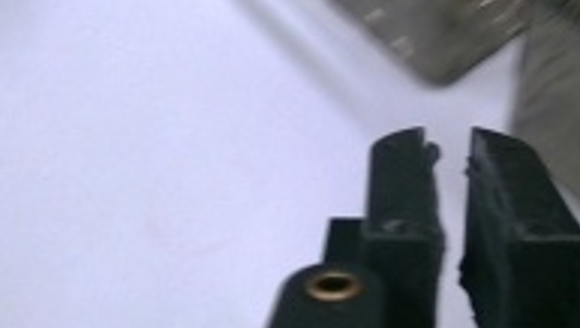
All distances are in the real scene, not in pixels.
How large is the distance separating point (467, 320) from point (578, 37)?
8.9 cm

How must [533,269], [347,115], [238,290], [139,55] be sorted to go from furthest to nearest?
[139,55] > [347,115] > [238,290] > [533,269]

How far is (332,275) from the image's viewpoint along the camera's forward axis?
0.069 metres

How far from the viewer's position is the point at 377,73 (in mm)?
251

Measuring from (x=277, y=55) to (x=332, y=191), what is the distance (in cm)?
6.8

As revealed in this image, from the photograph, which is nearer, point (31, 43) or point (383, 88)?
point (383, 88)

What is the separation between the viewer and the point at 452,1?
0.209 meters

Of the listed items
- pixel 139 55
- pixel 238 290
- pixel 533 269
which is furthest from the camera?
pixel 139 55

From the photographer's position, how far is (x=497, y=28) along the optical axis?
235 millimetres

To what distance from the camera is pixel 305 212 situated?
0.739 ft

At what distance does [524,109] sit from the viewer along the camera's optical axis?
0.203m

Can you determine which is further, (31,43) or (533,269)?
(31,43)

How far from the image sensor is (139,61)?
0.277 metres

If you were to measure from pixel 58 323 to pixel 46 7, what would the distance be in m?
0.151

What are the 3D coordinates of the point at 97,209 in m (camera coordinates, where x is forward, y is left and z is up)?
(0.242, 0.066, -0.016)

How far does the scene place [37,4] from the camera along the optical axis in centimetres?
30.9

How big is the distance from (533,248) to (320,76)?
193mm

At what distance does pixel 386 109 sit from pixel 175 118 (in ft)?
0.264

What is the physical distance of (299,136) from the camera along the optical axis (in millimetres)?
242

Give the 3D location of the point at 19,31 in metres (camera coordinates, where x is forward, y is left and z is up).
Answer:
(0.301, 0.116, 0.058)

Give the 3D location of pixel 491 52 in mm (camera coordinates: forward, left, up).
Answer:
(245, -79, 43)

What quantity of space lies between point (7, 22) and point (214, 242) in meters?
0.155

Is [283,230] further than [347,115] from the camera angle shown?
No
